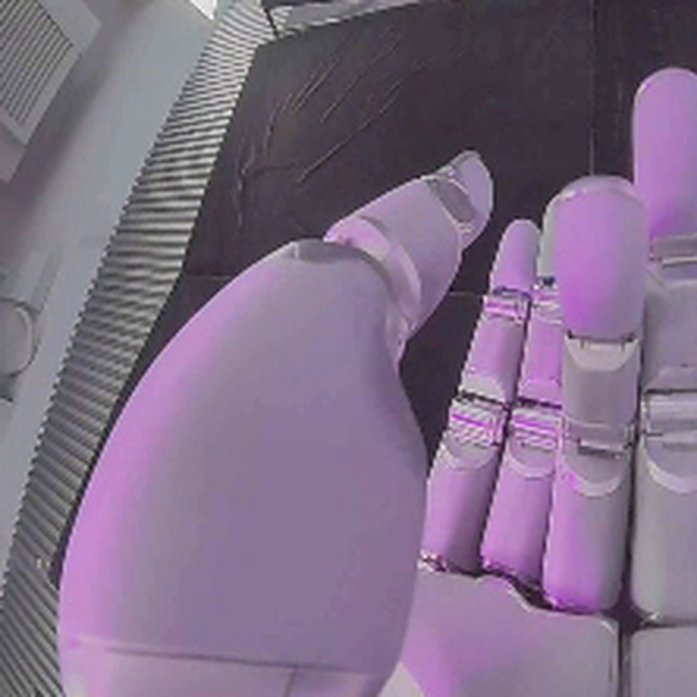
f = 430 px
Q: Determine whether the surface at <54, 507> is positioned at a distance of less than 80 cm from the camera. Answer yes or no.
A: No
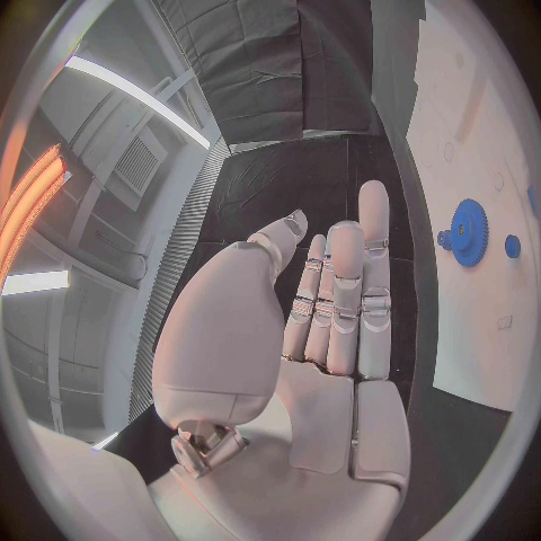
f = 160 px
Q: Determine whether the surface at <232, 138> is positioned at a distance of less than 40 cm from the camera. Answer yes or no.
A: No
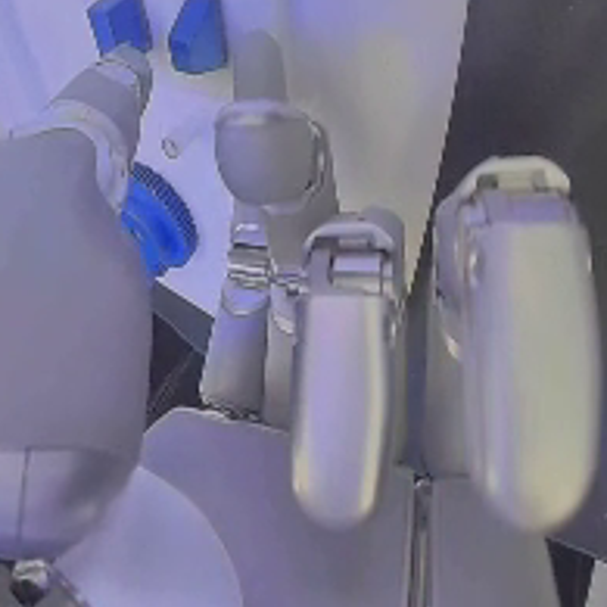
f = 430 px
Q: Determine whether the surface at <54, 60> is positioned at a distance of less than 10 cm from the camera. Answer yes or no.
A: No
